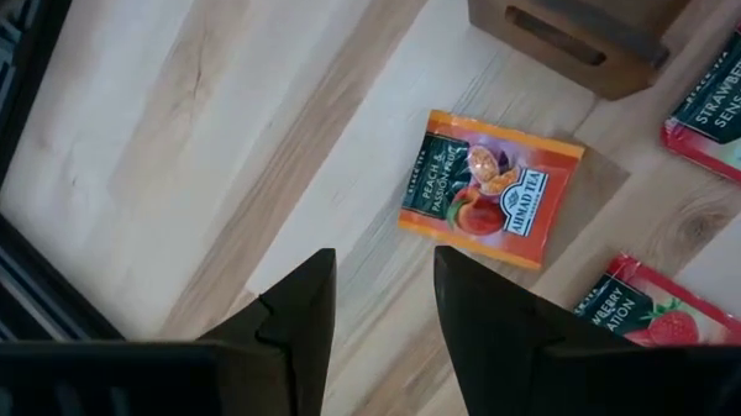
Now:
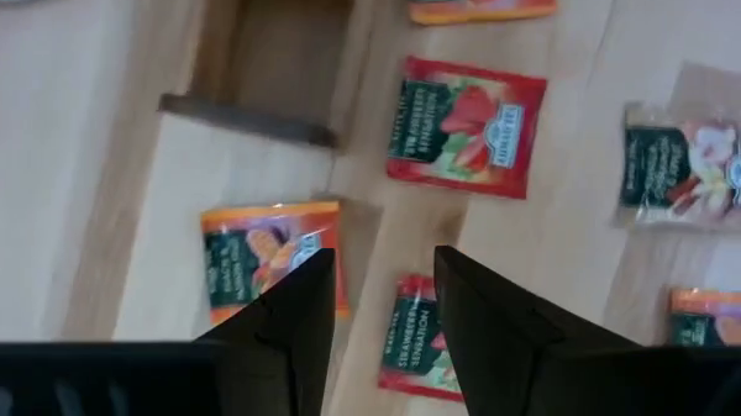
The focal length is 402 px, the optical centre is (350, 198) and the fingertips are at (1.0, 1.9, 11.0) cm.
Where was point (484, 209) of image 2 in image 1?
out of view
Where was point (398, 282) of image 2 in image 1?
[614, 257]
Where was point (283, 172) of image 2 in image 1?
[534, 98]
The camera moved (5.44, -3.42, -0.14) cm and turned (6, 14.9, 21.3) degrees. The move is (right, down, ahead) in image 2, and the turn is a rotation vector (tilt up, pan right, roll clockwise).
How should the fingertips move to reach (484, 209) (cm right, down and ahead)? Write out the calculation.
Same point in image 1: out of view, so can't triangulate
Depth by eye ≈ 21.7 cm
Right of the camera = (x - centre x) · depth / focal length = (484 - 350) · 21.7 / 402 = 7.2 cm
Down from the camera = (y - centre y) · depth / focal length = (209 - 198) · 21.7 / 402 = 0.6 cm
Offset = (right, down, depth) - fingertips = (7.2, 0.6, 21.7) - (1.0, 1.9, 11.0) = (6.2, -1.3, 10.7) cm
Would closing now pinch that exact spot? no
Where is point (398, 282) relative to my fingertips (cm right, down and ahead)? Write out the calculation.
Same point in image 1: (614, 257)
Lens distortion: small
With the camera's turn undone = (614, 257) rotated by (-6, -14.9, -21.3) degrees = (497, 219)
Parallax in x = 497 - 398 = 99 px
Pixels from centre = 497 - 350 = 147 px
Depth = (focal length · move right - pixels from centre · move ahead) / parallax = (402 · 5.44 - 147 · (-0.14)) / 99 = (2186.88 - (-20.58)) / 99 = 2207.46 / 99 = 22.3 cm
Right of the camera = (x - centre x) · depth / focal length = (398 - 350) · 22.3 / 402 = 2.7 cm
Down from the camera = (y - centre y) · depth / focal length = (282 - 198) · 22.3 / 402 = 4.7 cm
Offset = (right, down, depth) - fingertips = (2.7, 4.7, 22.3) - (1.0, 1.9, 11.0) = (1.7, 2.8, 11.3) cm
Would closing now pinch that exact spot? no
